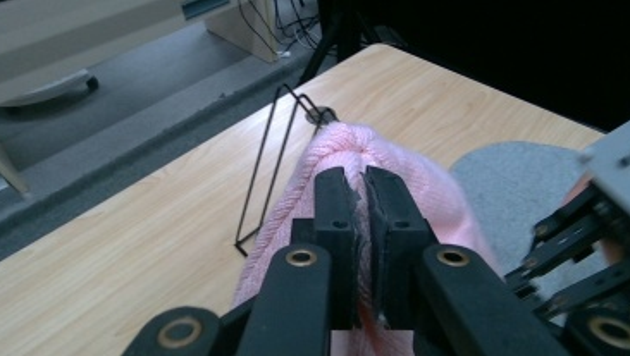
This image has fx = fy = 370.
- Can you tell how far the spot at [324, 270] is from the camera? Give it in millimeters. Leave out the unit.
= 67
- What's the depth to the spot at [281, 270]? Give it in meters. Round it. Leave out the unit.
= 0.07
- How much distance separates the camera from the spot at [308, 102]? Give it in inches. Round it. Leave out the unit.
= 23
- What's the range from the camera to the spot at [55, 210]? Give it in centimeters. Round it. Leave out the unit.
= 126
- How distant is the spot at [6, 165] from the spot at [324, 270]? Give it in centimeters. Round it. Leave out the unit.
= 159
